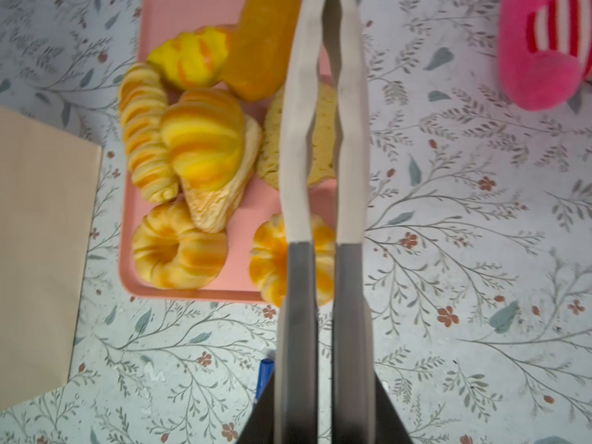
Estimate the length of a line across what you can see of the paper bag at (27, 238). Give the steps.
Real size: about 28.2 cm
Endpoints: (27, 117), (27, 399)
Size in pixels = 399 - 117 = 282 px
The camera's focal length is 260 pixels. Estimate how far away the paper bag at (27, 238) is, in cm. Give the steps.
Distance = focal length * real size / size in pixels = 260 * 28.2 / 282 = 26.0 cm
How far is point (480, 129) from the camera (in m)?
0.26
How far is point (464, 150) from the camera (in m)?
0.27
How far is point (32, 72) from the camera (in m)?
0.38
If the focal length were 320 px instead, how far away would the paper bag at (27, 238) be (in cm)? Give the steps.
Distance = focal length * real size / size in pixels = 320 * 28.2 / 282 = 32.0 cm
